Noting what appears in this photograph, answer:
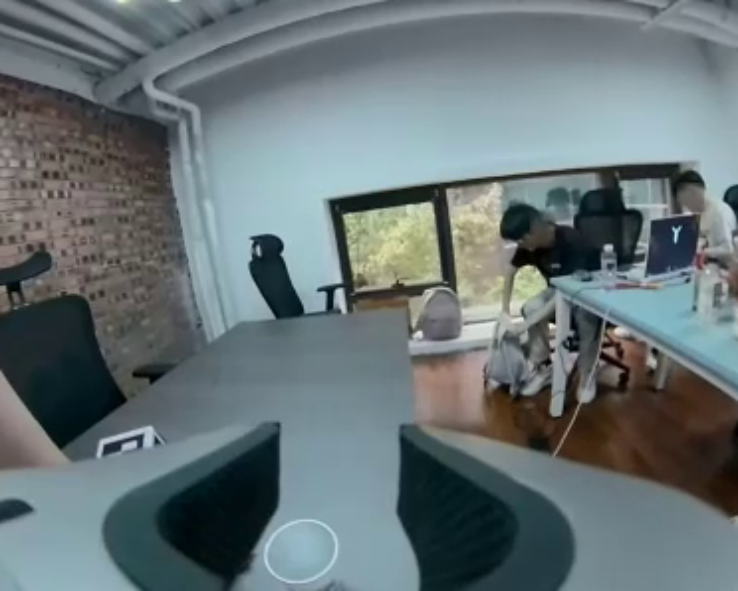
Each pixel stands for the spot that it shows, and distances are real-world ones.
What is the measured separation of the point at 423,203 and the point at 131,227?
2211 millimetres

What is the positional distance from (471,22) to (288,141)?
5.611 ft

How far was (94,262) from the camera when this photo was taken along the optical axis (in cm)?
140.6

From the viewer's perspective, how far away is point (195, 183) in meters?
1.979

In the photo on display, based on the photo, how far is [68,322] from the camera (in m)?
0.839

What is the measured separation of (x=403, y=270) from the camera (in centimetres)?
244.4

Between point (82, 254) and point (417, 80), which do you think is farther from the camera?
point (417, 80)

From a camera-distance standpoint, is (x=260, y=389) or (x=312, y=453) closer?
(x=312, y=453)

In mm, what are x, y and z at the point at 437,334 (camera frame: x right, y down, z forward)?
(542, 307, 2357)

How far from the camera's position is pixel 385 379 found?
0.740m

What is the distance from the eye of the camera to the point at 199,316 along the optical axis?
96.69 inches

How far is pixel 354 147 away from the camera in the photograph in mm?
2046

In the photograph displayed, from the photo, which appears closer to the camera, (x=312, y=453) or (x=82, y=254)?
(x=312, y=453)

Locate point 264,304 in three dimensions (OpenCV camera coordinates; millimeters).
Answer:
(-857, 80, 2377)

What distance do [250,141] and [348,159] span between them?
0.787 m

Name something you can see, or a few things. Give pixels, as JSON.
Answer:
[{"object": "cup", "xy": [302, 558]}]

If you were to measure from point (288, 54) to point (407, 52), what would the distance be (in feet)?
2.996

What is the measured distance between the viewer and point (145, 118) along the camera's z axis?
5.900ft
